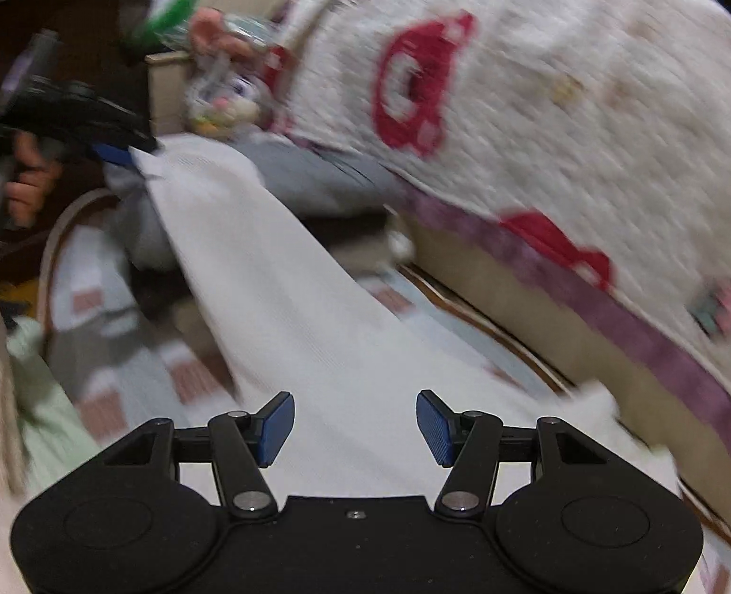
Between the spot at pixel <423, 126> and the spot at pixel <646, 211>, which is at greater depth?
spot at pixel <423, 126>
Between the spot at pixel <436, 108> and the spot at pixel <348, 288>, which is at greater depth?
spot at pixel <436, 108>
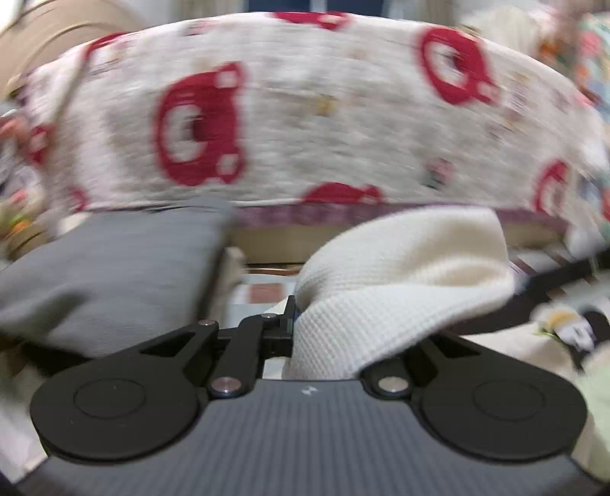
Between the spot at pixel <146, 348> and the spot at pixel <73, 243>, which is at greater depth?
spot at pixel <73, 243>
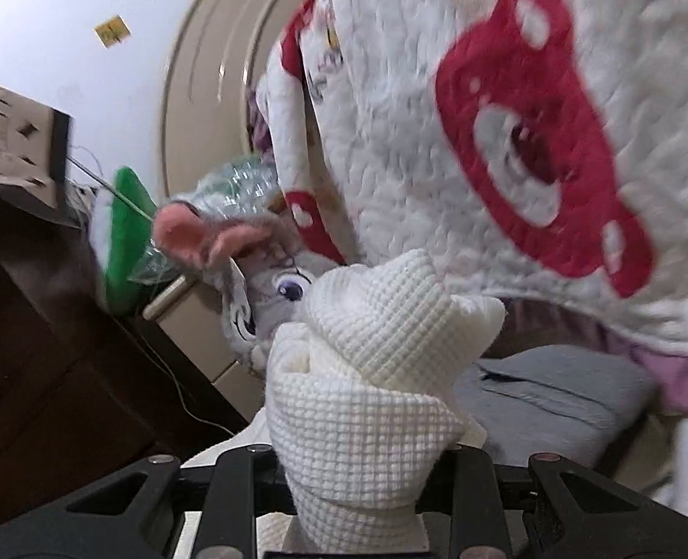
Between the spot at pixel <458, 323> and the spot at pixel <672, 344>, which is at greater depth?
spot at pixel <672, 344>
